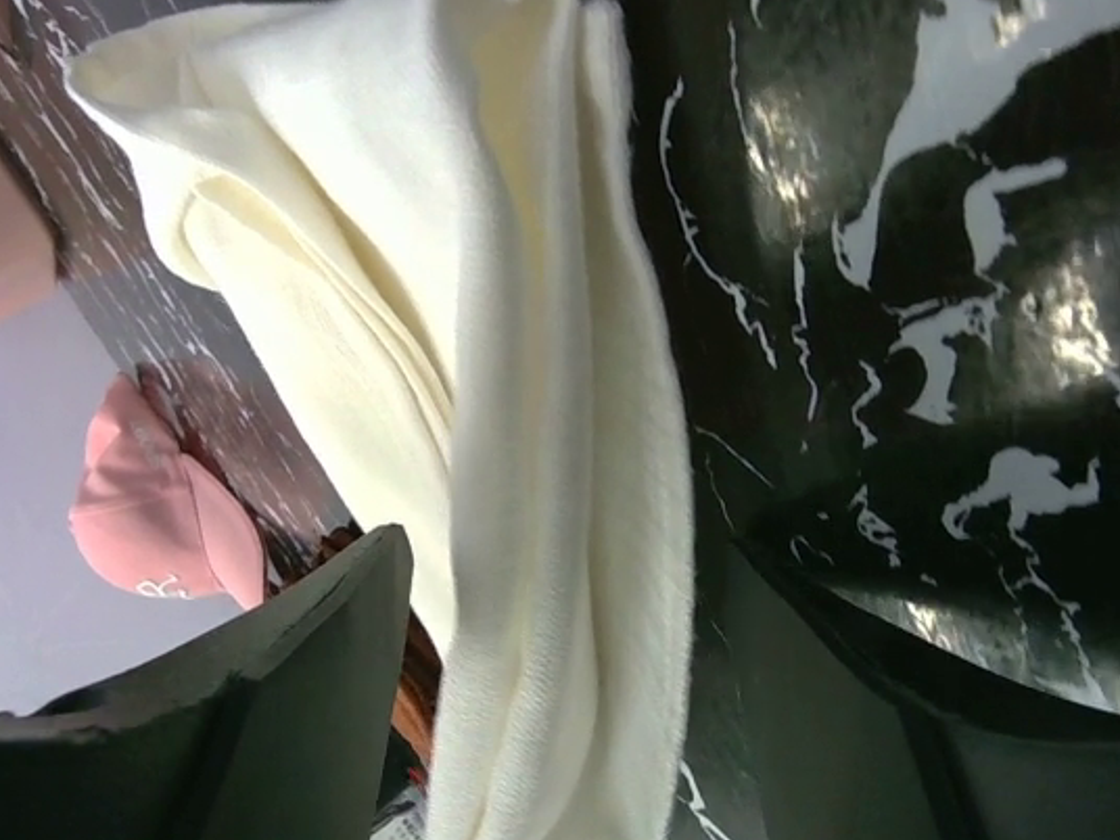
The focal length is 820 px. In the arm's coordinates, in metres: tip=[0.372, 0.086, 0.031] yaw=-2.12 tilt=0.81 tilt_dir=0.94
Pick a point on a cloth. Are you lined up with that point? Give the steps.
Cloth: pixel (389, 166)
Going straight down, the gripper lands at: (558, 547)
Error right in the picture: about -0.034 m
Error up in the picture: about 0.061 m
Picture right, in the arm's axes = (cos(yaw), sin(yaw)) = (cos(-2.12), sin(-2.12)) = (-0.522, -0.853)
Picture up, in the arm's axes = (-sin(yaw), cos(yaw)) = (0.853, -0.522)
Move = error right * picture right + error up * picture up = -0.034 * (-0.522, -0.853) + 0.061 * (0.853, -0.522) = (0.070, -0.003) m
Goal = tip + move = (0.372, 0.086) + (0.070, -0.003) = (0.442, 0.083) m
Distance to move = sqrt(0.070^2 + (-0.003)^2) = 0.070 m
Lined up (within 0.02 m)? 0.070 >= 0.02, so no
